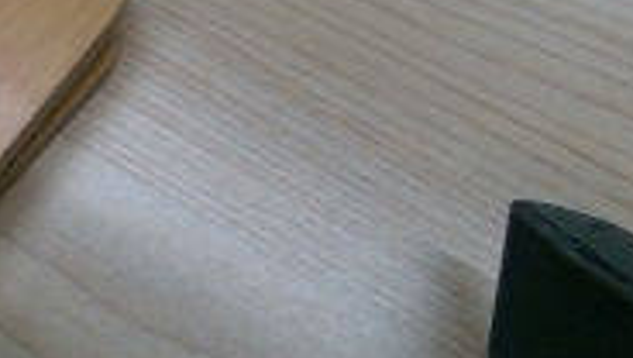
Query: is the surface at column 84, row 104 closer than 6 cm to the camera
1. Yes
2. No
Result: 2.
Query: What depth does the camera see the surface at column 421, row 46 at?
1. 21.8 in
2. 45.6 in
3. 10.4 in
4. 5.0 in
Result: 4.
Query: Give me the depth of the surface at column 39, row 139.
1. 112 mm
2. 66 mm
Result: 1.
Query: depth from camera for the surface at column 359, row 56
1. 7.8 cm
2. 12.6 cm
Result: 2.
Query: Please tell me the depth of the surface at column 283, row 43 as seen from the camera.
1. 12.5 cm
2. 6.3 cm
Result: 1.
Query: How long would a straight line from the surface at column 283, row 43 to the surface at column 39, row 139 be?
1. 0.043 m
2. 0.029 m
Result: 1.
